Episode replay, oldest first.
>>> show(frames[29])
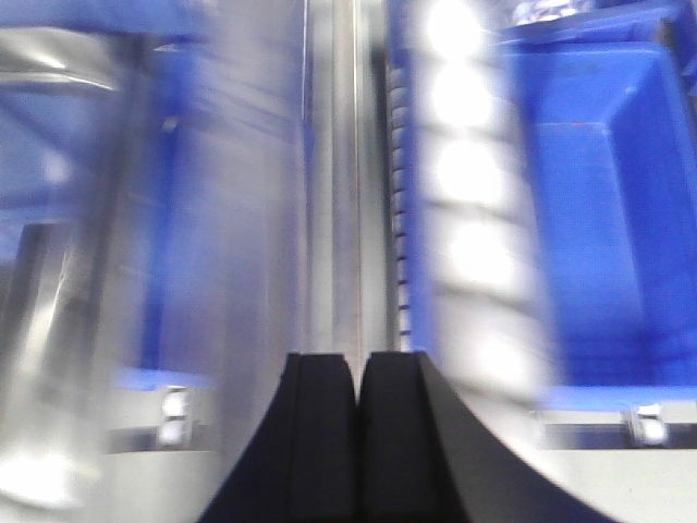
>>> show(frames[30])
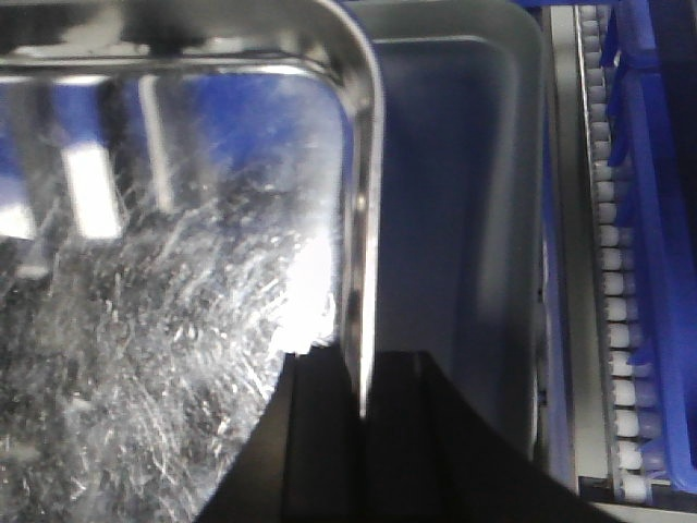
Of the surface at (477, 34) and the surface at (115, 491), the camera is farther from the surface at (477, 34).
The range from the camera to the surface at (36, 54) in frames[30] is 8.0 inches.
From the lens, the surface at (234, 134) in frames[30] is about 7.7 inches away.
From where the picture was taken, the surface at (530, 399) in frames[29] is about 8.6 inches away.
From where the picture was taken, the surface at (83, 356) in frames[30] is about 7.1 inches away.
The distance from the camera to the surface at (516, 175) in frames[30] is 8.0 inches.
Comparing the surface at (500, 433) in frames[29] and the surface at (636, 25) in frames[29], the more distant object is the surface at (636, 25) in frames[29].
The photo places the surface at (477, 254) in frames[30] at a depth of 8.0 inches.
